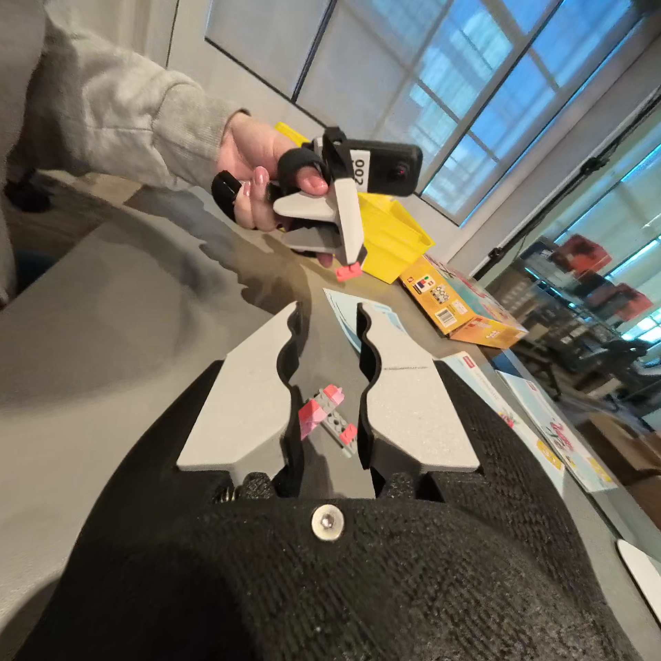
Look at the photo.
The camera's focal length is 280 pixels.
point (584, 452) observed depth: 18 inches
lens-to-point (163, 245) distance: 10 inches
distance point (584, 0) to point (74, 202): 154 inches
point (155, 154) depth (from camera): 9 inches
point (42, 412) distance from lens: 5 inches
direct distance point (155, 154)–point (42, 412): 9 inches
